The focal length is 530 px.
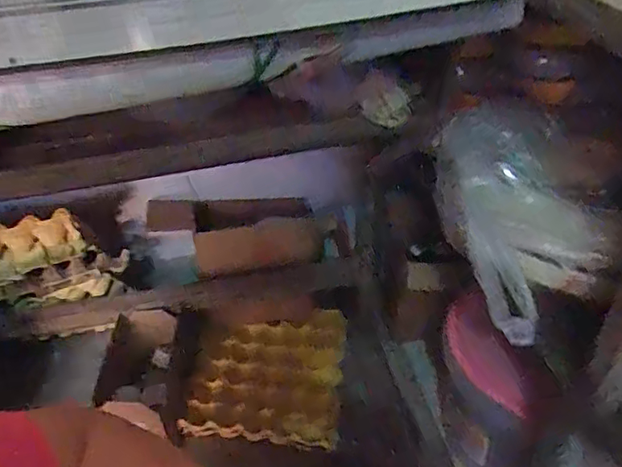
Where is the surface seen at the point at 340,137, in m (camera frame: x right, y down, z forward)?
(0.036, -0.116, 0.643)

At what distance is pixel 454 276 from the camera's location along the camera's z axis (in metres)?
0.93

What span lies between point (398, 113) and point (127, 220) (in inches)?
28.49

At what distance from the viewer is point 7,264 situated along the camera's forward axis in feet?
2.68

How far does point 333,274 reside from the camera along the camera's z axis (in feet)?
3.54

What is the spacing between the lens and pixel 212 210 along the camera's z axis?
1.13 meters

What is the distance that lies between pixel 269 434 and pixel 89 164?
0.58m

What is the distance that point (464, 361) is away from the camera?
77.9 centimetres

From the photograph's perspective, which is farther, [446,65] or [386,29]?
[446,65]

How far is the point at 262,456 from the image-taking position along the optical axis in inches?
37.02

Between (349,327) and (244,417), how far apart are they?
293 millimetres

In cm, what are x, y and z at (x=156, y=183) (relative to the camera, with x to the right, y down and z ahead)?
(-30.7, -10.0, 103.4)

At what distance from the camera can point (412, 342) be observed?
3.342ft

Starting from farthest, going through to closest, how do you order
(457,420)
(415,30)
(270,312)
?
(270,312) → (457,420) → (415,30)

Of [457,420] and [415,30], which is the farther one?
[457,420]

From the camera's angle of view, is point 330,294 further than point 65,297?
Yes

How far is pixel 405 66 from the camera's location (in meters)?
0.54

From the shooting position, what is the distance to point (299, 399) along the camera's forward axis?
94.2cm

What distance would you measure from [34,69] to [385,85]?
34.1 cm

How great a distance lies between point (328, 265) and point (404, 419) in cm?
32.4

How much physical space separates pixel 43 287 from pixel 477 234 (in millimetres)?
710

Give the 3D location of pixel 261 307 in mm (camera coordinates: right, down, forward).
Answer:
(-98, 149, 1051)

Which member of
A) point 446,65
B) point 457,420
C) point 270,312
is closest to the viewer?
point 446,65
